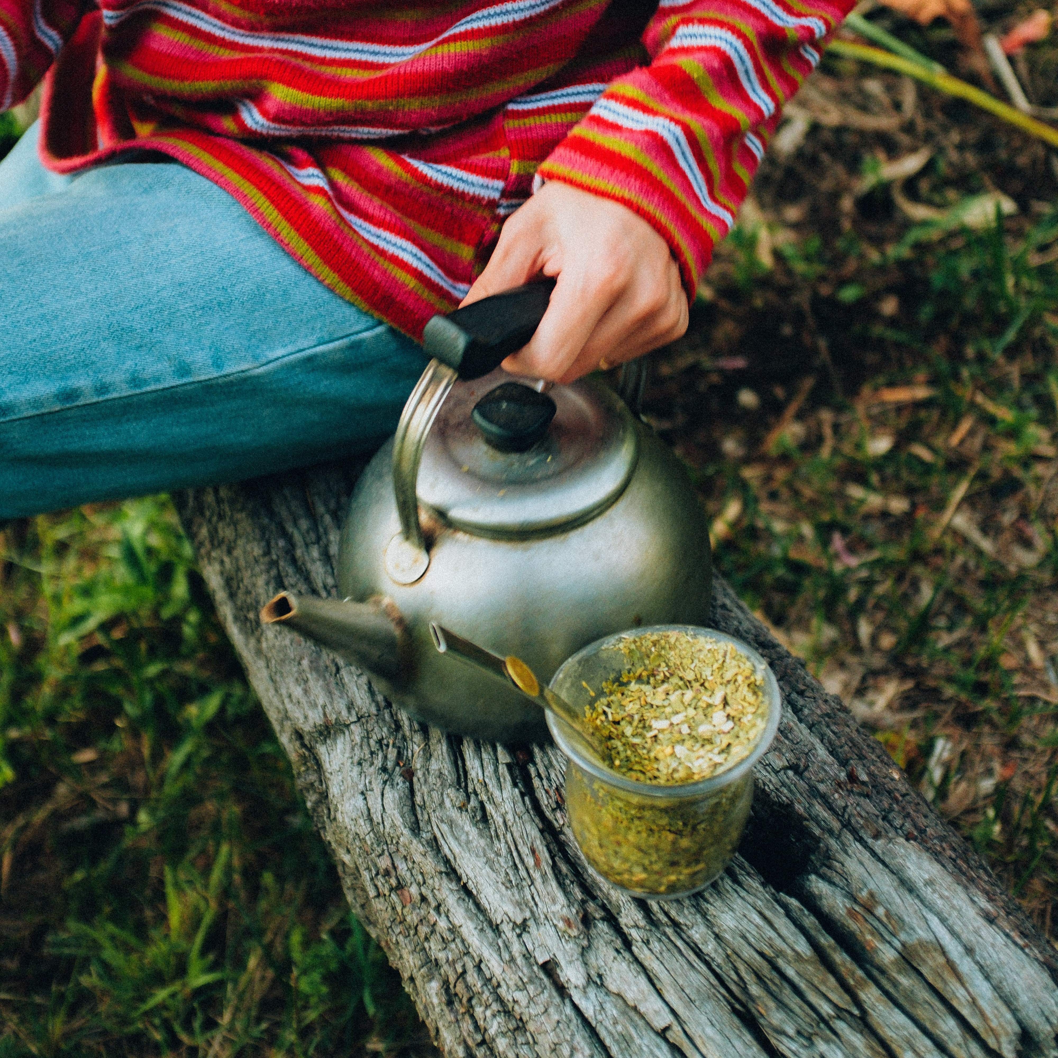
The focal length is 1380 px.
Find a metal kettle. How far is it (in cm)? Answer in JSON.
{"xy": [506, 529], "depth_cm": 54.7}
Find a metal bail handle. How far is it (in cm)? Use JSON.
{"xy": [451, 362], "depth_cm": 49.9}
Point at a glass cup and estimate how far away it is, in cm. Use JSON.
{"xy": [653, 813], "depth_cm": 52.2}
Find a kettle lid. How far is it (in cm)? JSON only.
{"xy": [534, 472], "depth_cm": 55.4}
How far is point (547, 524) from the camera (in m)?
0.549
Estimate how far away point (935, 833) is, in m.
0.580
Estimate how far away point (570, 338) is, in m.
0.542
